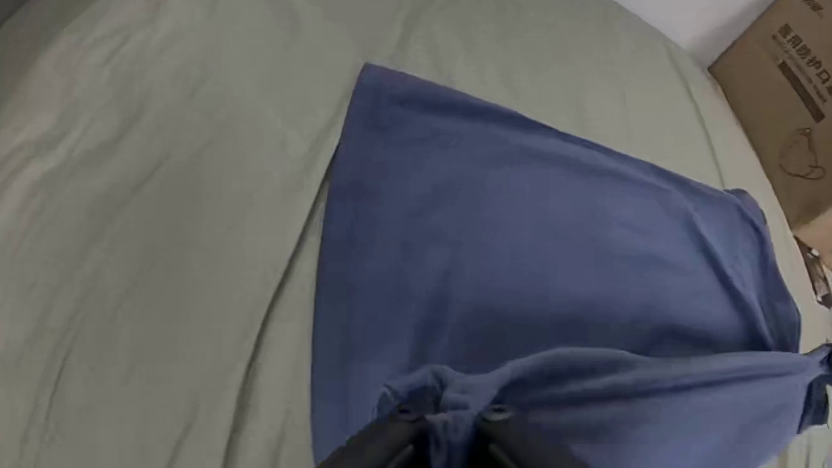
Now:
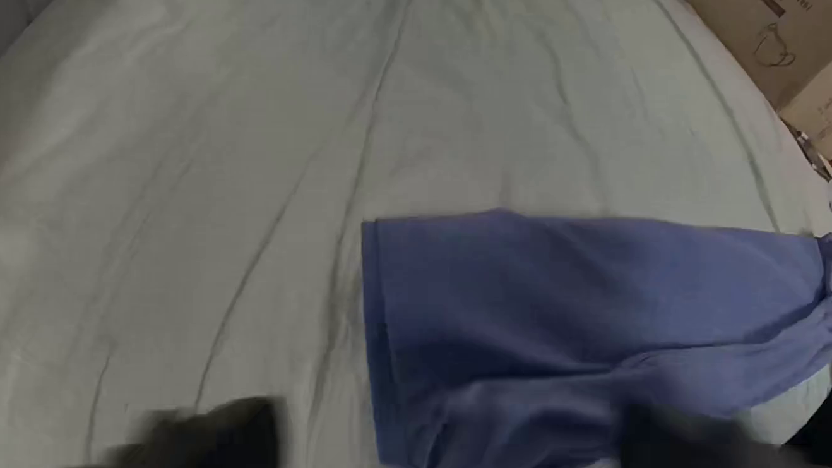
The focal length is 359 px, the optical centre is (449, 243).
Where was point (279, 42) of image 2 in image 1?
[137, 223]
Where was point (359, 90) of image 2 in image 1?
[211, 343]
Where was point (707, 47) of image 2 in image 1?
[733, 153]
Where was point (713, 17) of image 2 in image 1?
[743, 104]
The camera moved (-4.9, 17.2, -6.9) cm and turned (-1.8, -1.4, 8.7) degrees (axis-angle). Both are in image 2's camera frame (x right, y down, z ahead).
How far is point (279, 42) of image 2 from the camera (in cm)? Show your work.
Match in image 1: (137, 223)
Lens distortion: too large to triangulate
Estimated depth ~ 23.7 cm
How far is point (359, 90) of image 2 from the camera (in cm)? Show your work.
Match in image 1: (211, 343)
Lens distortion: too large to triangulate
Estimated depth ~ 23.1 cm
